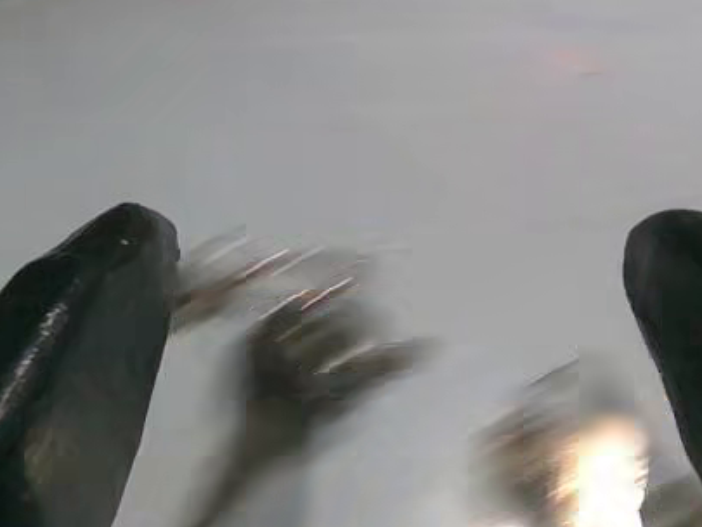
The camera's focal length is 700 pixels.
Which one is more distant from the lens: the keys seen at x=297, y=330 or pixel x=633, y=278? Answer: the keys seen at x=297, y=330
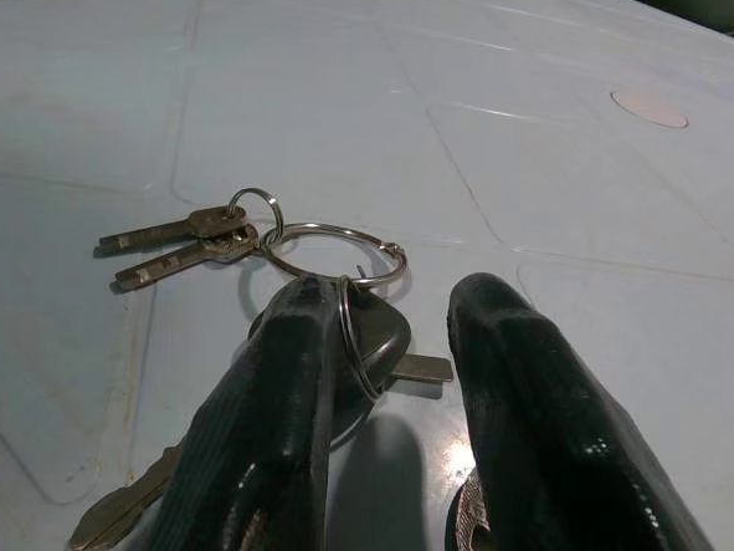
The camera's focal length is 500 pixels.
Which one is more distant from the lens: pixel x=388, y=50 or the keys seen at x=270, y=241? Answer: pixel x=388, y=50
